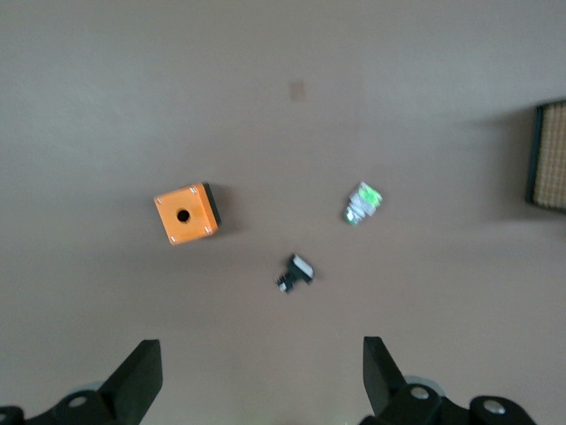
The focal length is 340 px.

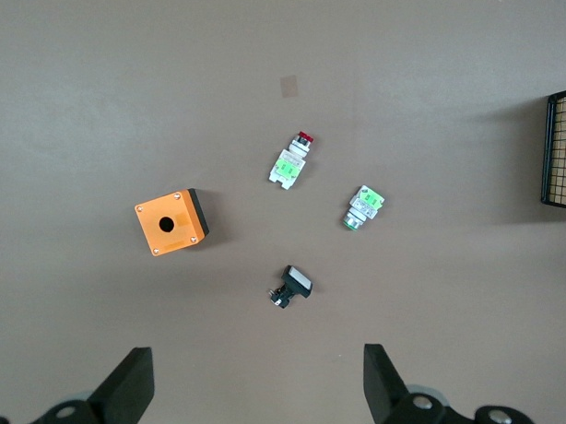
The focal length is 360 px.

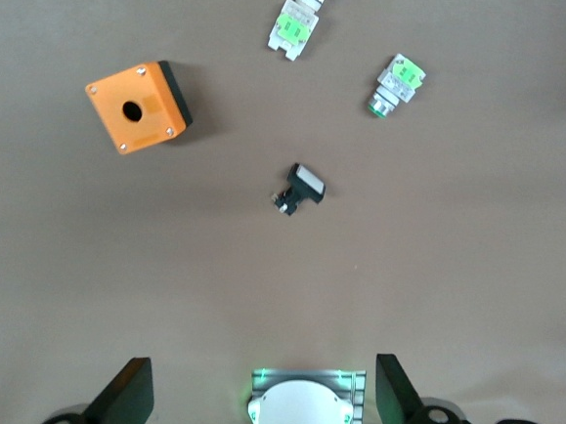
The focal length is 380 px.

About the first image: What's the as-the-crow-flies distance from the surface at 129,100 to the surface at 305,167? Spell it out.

three hundred six millimetres

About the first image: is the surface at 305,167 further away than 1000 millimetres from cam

no

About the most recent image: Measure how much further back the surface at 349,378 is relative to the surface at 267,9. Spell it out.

two hundred thirty-two millimetres

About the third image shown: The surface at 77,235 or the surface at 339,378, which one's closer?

the surface at 77,235

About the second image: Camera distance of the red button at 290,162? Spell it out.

five hundred fourteen millimetres

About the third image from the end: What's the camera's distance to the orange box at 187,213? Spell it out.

five hundred thirty-six millimetres

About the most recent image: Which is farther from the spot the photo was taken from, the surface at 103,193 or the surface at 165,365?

the surface at 165,365

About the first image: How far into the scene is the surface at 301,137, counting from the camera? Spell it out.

five hundred fifty-two millimetres

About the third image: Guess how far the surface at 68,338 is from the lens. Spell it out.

six hundred thirty-seven millimetres

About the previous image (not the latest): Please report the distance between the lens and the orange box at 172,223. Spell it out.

five hundred eleven millimetres

